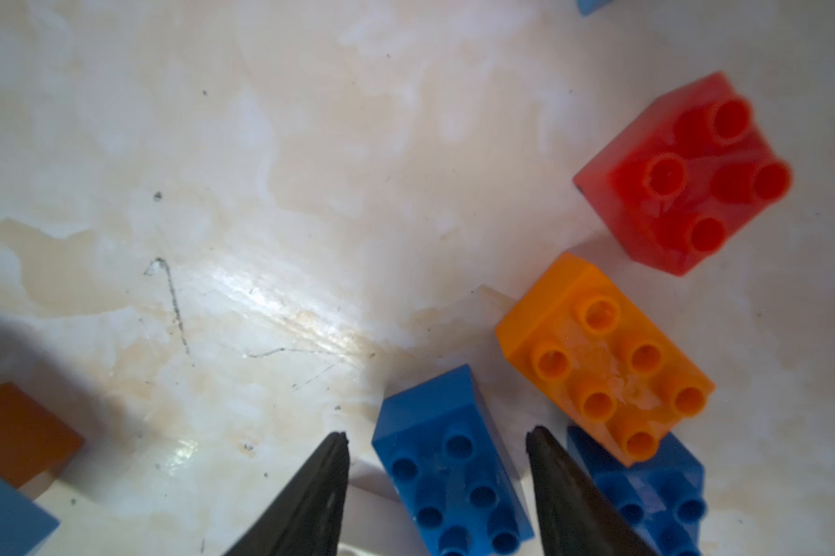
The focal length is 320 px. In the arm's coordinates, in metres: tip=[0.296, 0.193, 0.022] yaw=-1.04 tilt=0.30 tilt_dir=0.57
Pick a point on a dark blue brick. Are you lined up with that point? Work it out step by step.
Dark blue brick: pixel (452, 465)
Going straight down, the gripper lands at: (441, 451)
Offset right in the picture ~ 0.003 m
Offset up in the picture ~ 0.002 m
Picture right, in the arm's axes = (cos(yaw), sin(yaw)) = (cos(-1.04), sin(-1.04)) = (0.506, -0.862)
Picture up, in the arm's axes = (-sin(yaw), cos(yaw)) = (0.862, 0.506)
Move = offset right * picture right + offset up * picture up = 0.003 * (0.506, -0.862) + 0.002 * (0.862, 0.506) = (0.003, -0.002) m
Goal = tip + move = (0.296, 0.193) + (0.003, -0.002) = (0.299, 0.191) m
Length of the move = sqrt(0.003**2 + (-0.002)**2) = 0.004 m
Lined up (within 0.02 m)? 0.004 < 0.02, so yes
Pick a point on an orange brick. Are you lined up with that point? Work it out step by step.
Orange brick: pixel (607, 359)
Going straight down, the gripper lands at: (441, 451)
Offset right in the picture ~ 0.044 m
Offset up in the picture ~ 0.031 m
Picture right, in the arm's axes = (cos(yaw), sin(yaw)) = (cos(-1.04), sin(-1.04)) = (0.506, -0.862)
Picture up, in the arm's axes = (-sin(yaw), cos(yaw)) = (0.862, 0.506)
Move = offset right * picture right + offset up * picture up = 0.044 * (0.506, -0.862) + 0.031 * (0.862, 0.506) = (0.049, -0.022) m
Goal = tip + move = (0.296, 0.193) + (0.049, -0.022) = (0.345, 0.171) m
Length of the move = sqrt(0.049**2 + (-0.022)**2) = 0.054 m
Lined up (within 0.02 m)? 0.054 >= 0.02, so no
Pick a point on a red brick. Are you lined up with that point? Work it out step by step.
Red brick: pixel (679, 180)
Going straight down, the gripper lands at: (441, 451)
Offset right in the picture ~ 0.053 m
Offset up in the picture ~ 0.073 m
Picture right, in the arm's axes = (cos(yaw), sin(yaw)) = (cos(-1.04), sin(-1.04)) = (0.506, -0.862)
Picture up, in the arm's axes = (-sin(yaw), cos(yaw)) = (0.862, 0.506)
Move = offset right * picture right + offset up * picture up = 0.053 * (0.506, -0.862) + 0.073 * (0.862, 0.506) = (0.090, -0.009) m
Goal = tip + move = (0.296, 0.193) + (0.090, -0.009) = (0.386, 0.184) m
Length of the move = sqrt(0.090**2 + (-0.009)**2) = 0.090 m
Lined up (within 0.02 m)? 0.090 >= 0.02, so no
